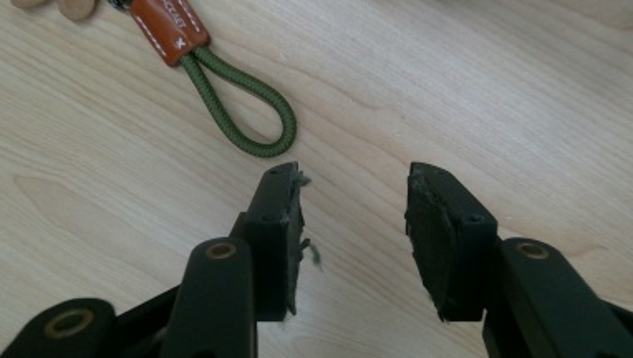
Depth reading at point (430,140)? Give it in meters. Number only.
0.176

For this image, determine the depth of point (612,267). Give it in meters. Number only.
0.179

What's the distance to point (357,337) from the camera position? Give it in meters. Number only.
0.196

